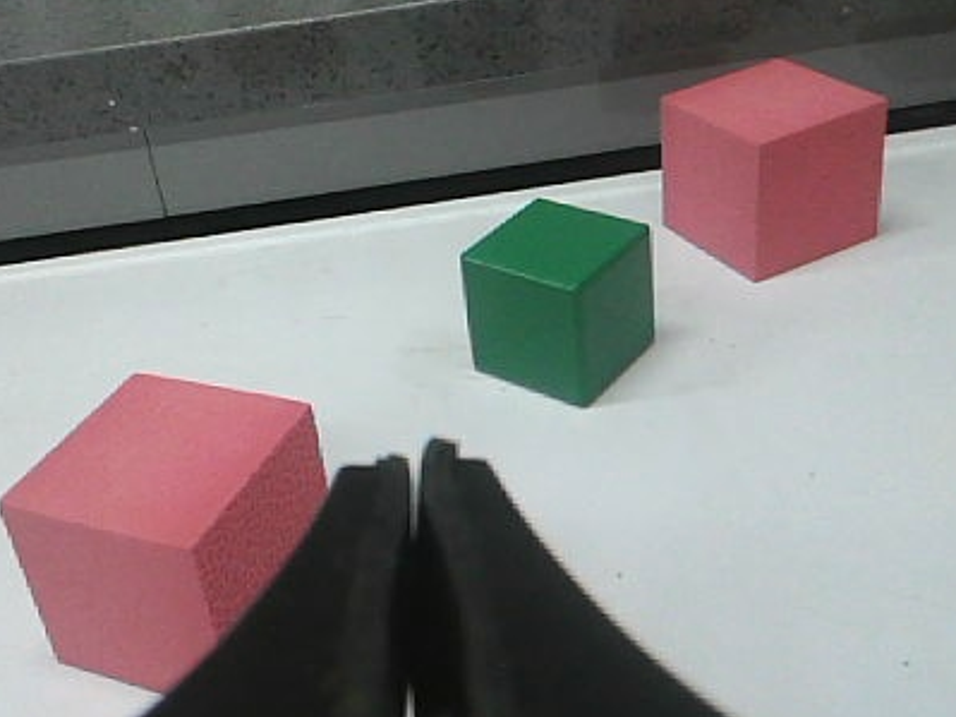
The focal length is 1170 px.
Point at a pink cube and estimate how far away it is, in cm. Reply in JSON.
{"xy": [161, 521], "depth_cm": 29.4}
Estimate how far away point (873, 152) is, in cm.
44.9
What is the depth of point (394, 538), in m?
0.104
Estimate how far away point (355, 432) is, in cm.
40.8
